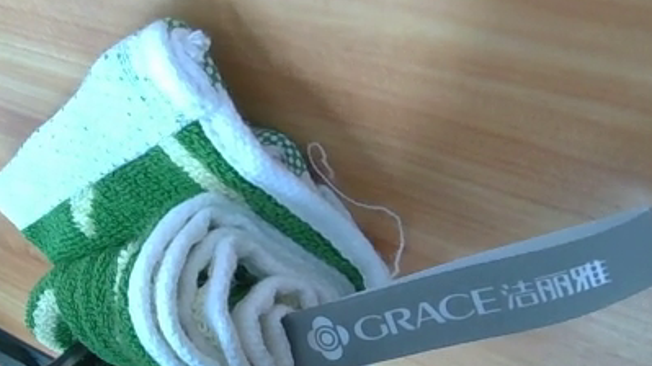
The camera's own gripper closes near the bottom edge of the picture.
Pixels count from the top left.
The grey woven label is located 6.0 centimeters from the end effector's fingertips.
